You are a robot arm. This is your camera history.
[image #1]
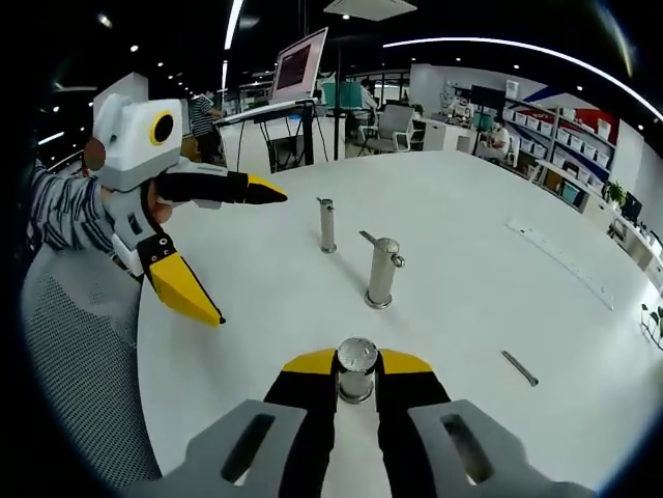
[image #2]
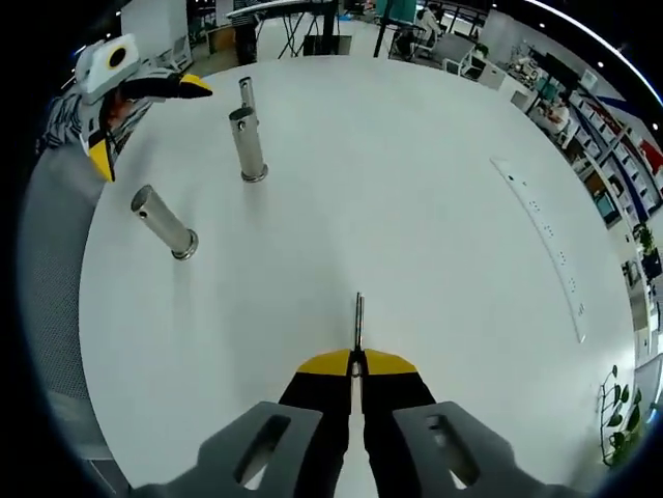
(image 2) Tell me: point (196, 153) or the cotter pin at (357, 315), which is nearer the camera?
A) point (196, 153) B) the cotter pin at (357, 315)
B) the cotter pin at (357, 315)
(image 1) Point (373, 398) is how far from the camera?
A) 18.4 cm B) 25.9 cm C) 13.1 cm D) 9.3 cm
C) 13.1 cm
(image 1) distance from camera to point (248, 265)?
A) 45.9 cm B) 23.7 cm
B) 23.7 cm
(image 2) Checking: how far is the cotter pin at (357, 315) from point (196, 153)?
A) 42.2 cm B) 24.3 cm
B) 24.3 cm
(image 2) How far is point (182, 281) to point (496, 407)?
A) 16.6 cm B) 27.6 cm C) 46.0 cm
B) 27.6 cm
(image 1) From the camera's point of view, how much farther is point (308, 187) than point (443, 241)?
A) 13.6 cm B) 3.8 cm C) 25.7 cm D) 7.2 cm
A) 13.6 cm
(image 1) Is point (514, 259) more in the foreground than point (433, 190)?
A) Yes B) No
A) Yes
